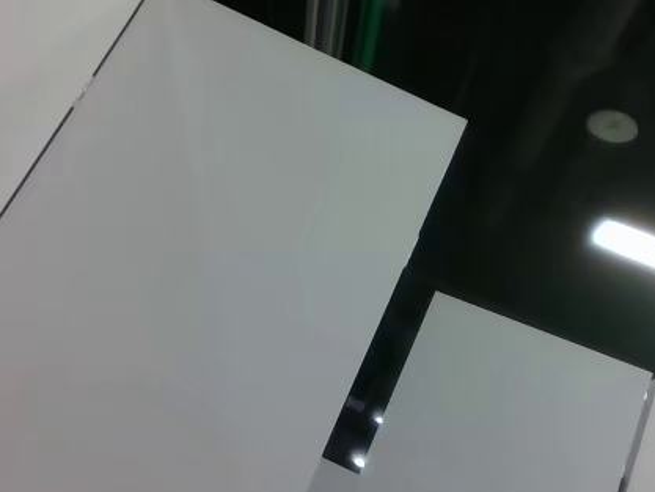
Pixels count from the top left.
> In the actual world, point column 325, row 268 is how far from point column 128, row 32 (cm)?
That's roughly 34.1 centimetres.
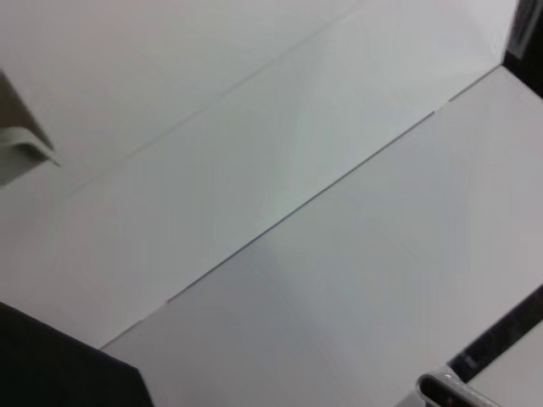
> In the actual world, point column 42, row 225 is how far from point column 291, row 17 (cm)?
That's roughly 41.6 centimetres.
